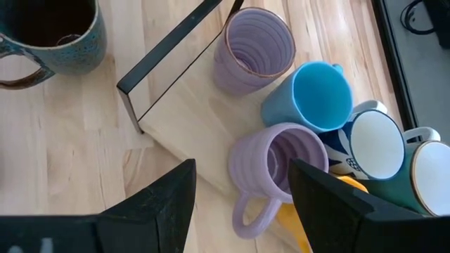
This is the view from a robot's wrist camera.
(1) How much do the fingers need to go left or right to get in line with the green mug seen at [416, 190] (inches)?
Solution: 8 in to the right
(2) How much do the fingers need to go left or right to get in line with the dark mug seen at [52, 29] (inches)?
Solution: 10 in to the left
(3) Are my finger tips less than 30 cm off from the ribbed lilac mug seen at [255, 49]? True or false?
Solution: true
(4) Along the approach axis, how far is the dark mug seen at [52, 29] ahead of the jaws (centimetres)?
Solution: about 24 cm
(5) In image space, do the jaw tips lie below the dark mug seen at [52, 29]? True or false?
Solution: true
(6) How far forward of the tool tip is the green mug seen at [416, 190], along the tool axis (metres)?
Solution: about 0.12 m
